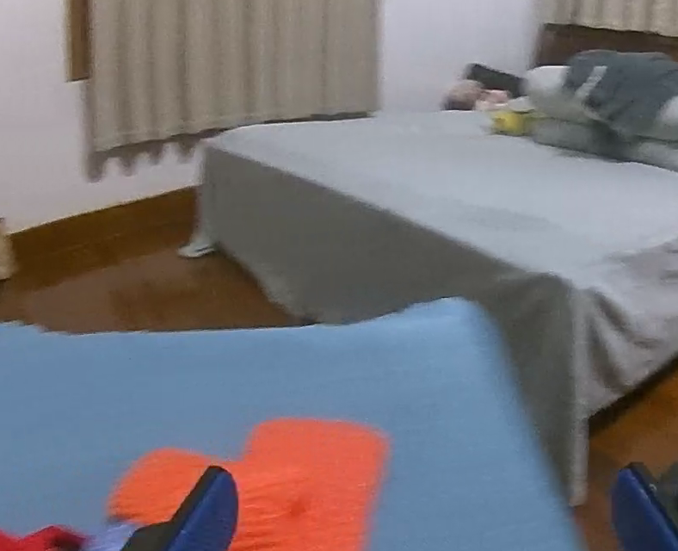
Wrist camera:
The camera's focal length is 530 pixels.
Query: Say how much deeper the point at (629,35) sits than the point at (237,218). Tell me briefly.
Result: About 40 centimeters further away.
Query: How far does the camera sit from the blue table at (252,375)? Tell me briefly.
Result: About 44 centimeters.
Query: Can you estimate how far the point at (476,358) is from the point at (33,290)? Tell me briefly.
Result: About 206 centimeters, straight-line.
